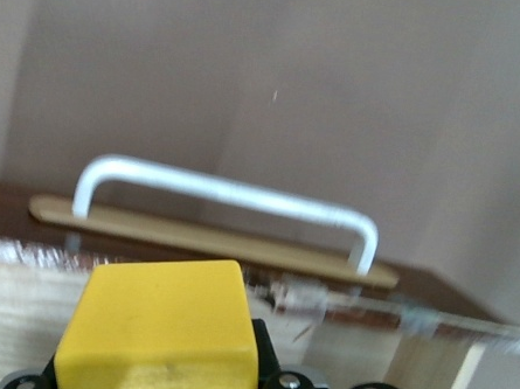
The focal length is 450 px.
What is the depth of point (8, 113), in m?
0.346
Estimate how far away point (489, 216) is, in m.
0.435
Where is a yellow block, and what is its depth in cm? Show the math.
Pixel: (154, 344)
Edges: (54, 357), (257, 357)
Size in the image = 257 − 54 = 203 px
True size ≈ 5.0 cm
Depth = focal length × true size / size in the image = 450 × 5.0 / 203 = 11.1 cm
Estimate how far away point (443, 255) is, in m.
0.441
